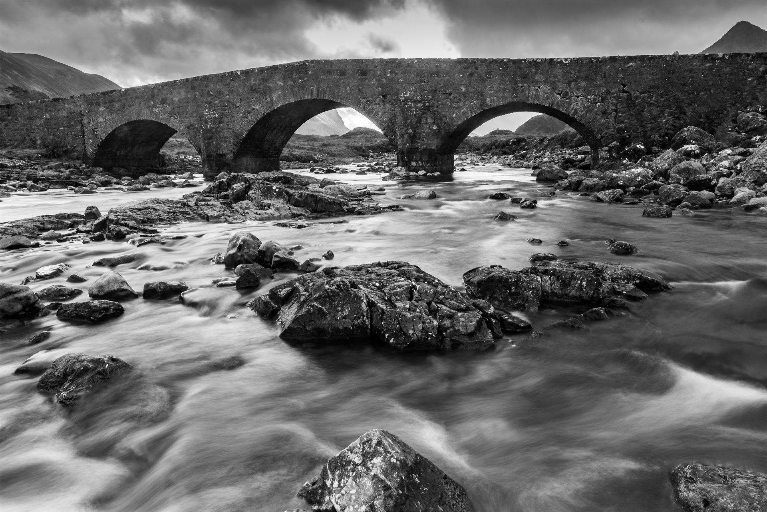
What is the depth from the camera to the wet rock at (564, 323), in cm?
353.3
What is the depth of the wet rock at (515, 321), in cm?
347.3
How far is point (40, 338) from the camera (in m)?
3.482
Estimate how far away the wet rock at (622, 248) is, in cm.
571.9
